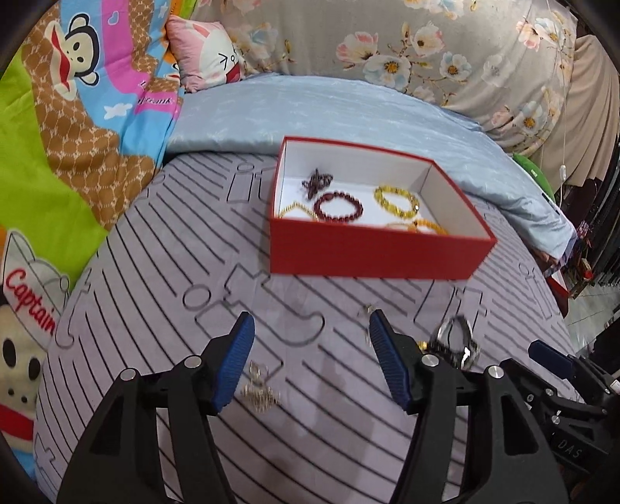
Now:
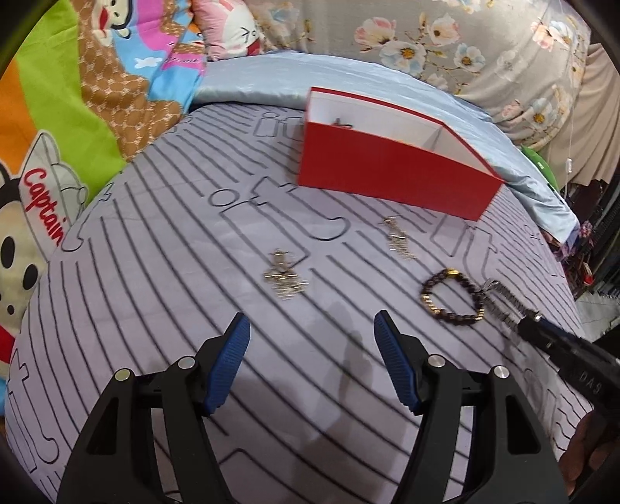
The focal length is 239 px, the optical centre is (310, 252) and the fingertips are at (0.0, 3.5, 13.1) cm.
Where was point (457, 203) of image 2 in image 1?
[445, 270]
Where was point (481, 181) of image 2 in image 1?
[473, 246]
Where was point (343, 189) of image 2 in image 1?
[319, 273]
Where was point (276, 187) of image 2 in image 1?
[249, 279]
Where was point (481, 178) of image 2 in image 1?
[472, 244]
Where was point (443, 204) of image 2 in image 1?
[429, 272]
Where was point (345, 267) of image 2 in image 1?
[320, 373]
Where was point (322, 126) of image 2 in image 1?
[288, 222]
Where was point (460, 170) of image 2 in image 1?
[450, 242]
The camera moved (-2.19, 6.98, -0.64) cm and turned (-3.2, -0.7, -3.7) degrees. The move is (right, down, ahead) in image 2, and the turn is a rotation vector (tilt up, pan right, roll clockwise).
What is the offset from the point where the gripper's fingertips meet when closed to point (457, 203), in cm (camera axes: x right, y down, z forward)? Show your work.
Match in image 1: (445, 270)
Lens distortion: too large to triangulate
Depth: about 22.6 cm
Right of the camera: about 16.5 cm
Down from the camera: about -5.4 cm
From the fingertips = (right, down, depth) - fingertips = (16.5, -5.4, 22.6) - (0.0, 3.5, 13.1) = (16.5, -8.9, 9.5) cm
Between the fingers? no
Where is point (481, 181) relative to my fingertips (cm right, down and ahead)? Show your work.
Match in image 1: (473, 246)
Lens distortion: too large to triangulate
Depth: about 19.8 cm
Right of the camera: about 18.3 cm
Down from the camera: about -7.5 cm
From the fingertips = (right, down, depth) - fingertips = (18.3, -7.5, 19.8) - (0.0, 3.5, 13.1) = (18.3, -11.0, 6.7) cm
Between the fingers? no
